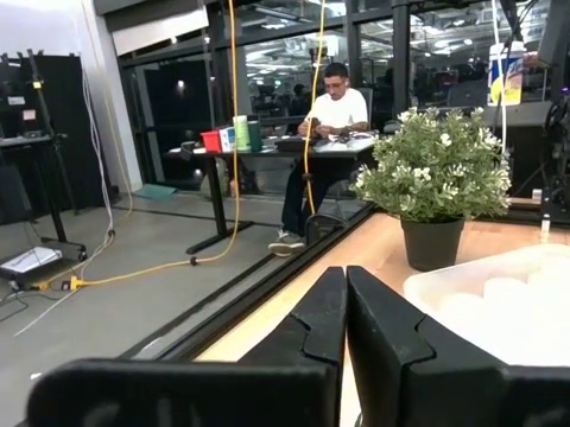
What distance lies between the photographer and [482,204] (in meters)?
0.448

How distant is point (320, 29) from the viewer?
11.417ft

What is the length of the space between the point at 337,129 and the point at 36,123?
2211 millimetres

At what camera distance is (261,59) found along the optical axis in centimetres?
377.2

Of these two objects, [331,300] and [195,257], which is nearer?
[331,300]

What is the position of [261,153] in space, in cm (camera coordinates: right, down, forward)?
(-13.4, -35.3, 227.9)

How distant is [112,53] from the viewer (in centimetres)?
423.0

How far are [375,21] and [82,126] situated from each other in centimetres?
289.4

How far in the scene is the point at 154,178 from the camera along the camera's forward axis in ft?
15.285

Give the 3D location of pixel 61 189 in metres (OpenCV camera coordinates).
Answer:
(-2.086, -0.227, 3.640)

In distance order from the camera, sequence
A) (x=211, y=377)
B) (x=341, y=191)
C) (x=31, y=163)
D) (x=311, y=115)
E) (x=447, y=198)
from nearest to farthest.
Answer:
(x=211, y=377) < (x=447, y=198) < (x=341, y=191) < (x=311, y=115) < (x=31, y=163)

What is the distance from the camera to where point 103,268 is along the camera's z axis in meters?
2.741

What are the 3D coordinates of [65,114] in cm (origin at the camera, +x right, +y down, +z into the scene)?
(-202.7, -91.9, 361.6)

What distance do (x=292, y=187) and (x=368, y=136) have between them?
23.71 inches

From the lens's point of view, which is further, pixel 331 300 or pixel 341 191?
pixel 341 191

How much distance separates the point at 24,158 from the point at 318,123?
2248mm

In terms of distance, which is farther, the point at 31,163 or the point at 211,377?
the point at 31,163

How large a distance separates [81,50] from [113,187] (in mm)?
1430

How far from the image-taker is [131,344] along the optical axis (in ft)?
6.014

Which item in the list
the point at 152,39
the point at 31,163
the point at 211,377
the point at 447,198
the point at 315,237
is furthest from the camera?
the point at 152,39

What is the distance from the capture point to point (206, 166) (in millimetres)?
3010

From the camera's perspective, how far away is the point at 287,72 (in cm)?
370.4

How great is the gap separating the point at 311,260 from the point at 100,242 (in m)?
3.086
